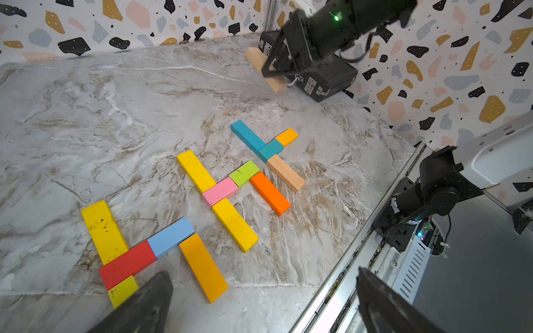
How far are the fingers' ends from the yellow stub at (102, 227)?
Looks like 285 mm.
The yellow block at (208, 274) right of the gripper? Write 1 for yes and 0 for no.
0
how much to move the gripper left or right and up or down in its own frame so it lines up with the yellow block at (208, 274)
Move 78 mm to the left and 151 mm down.
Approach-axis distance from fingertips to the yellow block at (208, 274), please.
Estimated 113 mm.
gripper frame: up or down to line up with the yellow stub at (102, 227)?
In the gripper's own frame, the vertical direction toward the yellow stub at (102, 227) is down.
